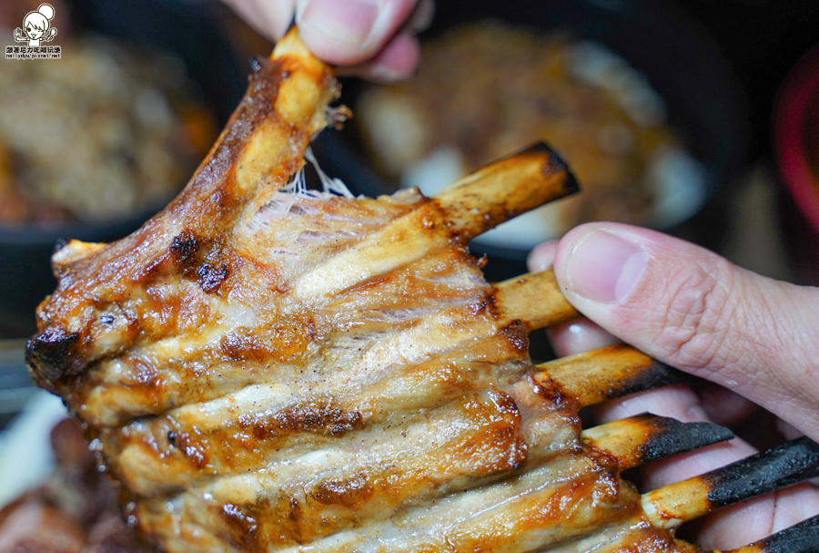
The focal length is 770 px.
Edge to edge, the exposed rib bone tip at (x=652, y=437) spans 0.9 cm.
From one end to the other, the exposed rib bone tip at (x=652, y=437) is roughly 2.9 cm.
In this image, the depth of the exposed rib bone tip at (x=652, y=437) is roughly 15.4 cm.
